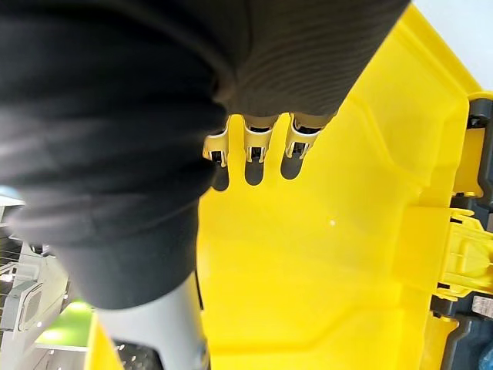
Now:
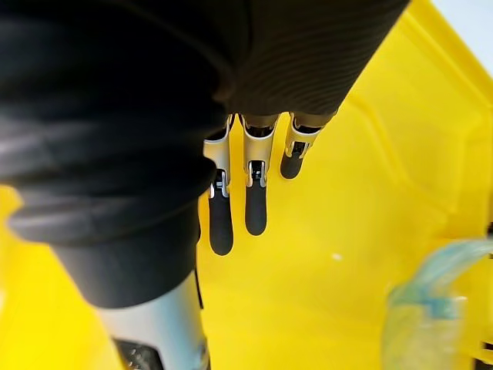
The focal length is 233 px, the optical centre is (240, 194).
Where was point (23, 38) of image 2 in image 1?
on the gripper
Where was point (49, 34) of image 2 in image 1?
on the gripper
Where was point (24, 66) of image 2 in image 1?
on the gripper
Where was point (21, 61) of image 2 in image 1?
on the gripper
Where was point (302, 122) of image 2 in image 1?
on the gripper
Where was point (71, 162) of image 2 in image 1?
on the gripper
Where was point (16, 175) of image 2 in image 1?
on the gripper
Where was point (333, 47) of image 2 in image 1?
on the gripper
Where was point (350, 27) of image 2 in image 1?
on the gripper
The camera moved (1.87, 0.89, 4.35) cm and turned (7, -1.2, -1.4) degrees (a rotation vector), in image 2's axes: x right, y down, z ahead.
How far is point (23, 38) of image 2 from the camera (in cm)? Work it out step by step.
In image 1: it moves with the camera, so can't triangulate
Estimated depth ≈ 3.4 cm
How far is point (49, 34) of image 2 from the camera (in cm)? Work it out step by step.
In image 1: it moves with the camera, so can't triangulate
Estimated depth ≈ 3.4 cm
